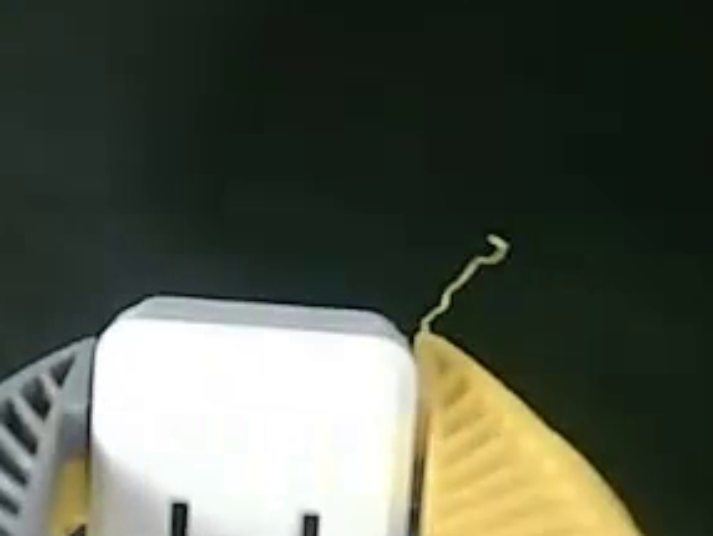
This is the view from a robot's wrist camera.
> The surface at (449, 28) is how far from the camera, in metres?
Estimated at 0.140 metres.
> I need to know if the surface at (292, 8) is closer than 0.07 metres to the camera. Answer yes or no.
No
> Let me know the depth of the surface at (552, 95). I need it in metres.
It's about 0.142 metres away.
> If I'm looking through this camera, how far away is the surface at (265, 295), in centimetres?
About 14.8 centimetres.
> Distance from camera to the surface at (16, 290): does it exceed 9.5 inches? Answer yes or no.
No
